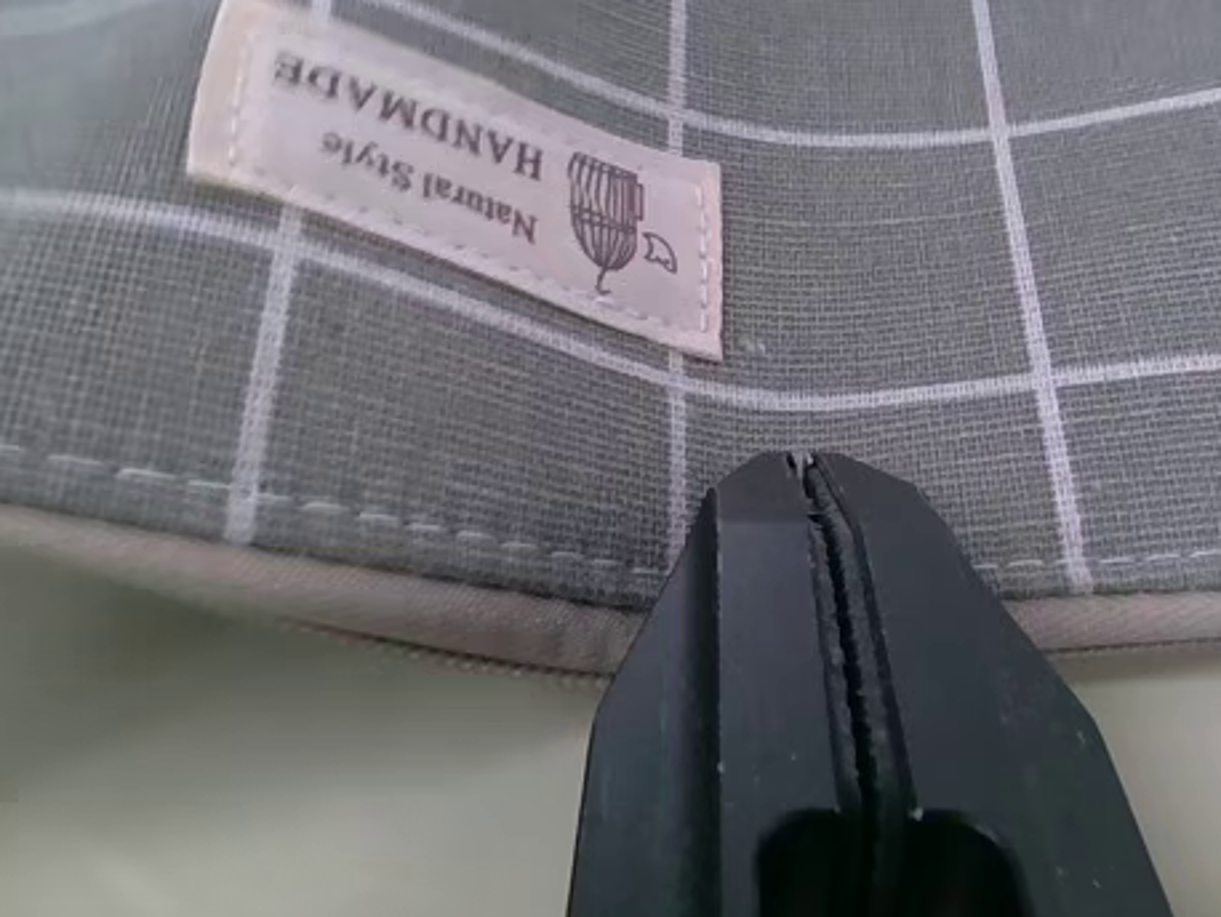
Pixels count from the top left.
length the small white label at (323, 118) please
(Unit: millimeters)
Maybe 52 millimeters.
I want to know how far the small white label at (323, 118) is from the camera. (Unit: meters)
Maybe 0.097 meters.
